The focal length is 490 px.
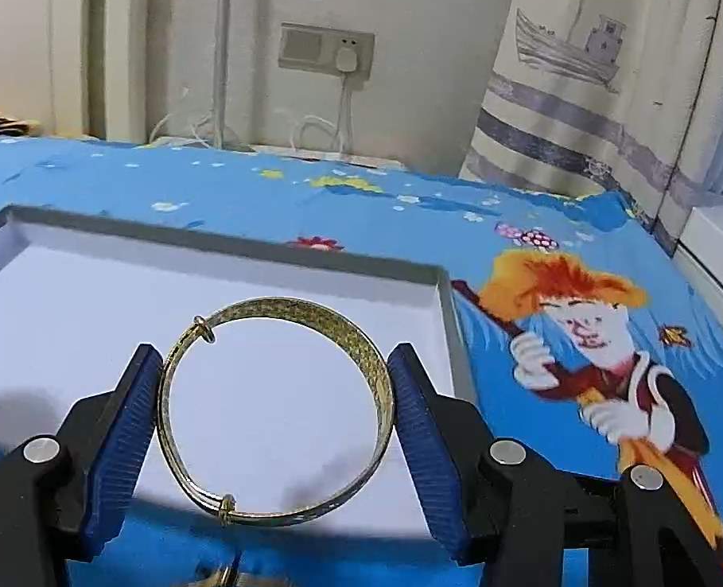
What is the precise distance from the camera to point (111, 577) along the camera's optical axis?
0.457ft

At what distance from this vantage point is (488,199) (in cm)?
47.8

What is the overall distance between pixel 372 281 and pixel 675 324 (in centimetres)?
26.2

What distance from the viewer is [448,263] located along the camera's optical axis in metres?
0.362

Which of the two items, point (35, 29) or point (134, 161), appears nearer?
point (134, 161)

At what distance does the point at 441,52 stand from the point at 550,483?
3.023 ft

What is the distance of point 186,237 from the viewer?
0.278 metres

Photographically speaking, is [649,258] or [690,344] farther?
[649,258]

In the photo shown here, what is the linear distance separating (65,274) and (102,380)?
9.6 centimetres

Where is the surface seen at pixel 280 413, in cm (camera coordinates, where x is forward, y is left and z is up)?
(22.0, 3.6, -5.6)

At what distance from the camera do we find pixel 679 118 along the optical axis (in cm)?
39.4

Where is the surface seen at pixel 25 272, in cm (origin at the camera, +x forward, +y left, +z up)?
(25.6, 20.9, 0.8)

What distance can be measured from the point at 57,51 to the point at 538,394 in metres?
0.989

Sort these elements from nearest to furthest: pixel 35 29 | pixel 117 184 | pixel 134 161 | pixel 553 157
pixel 117 184 → pixel 134 161 → pixel 553 157 → pixel 35 29

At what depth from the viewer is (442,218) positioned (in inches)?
16.55

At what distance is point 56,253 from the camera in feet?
0.911

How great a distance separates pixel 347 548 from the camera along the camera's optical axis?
0.172 meters
